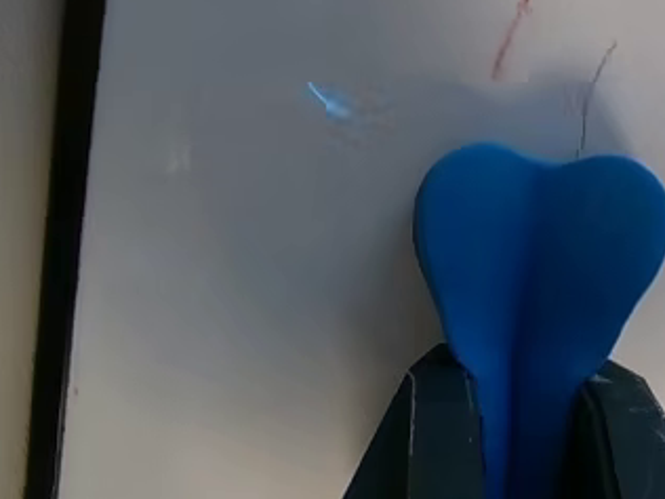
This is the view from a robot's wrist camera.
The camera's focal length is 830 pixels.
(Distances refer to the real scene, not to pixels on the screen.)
1. Determine the distance from the point at (327, 140) to the point at (602, 215).
about 4.7 cm
2. Estimate the real-world distance between the point at (123, 487) and the blue eraser at pixel (543, 264).
about 8.8 cm
3. Is the blue eraser at pixel (543, 264) more distant from the camera than 30 cm?
no
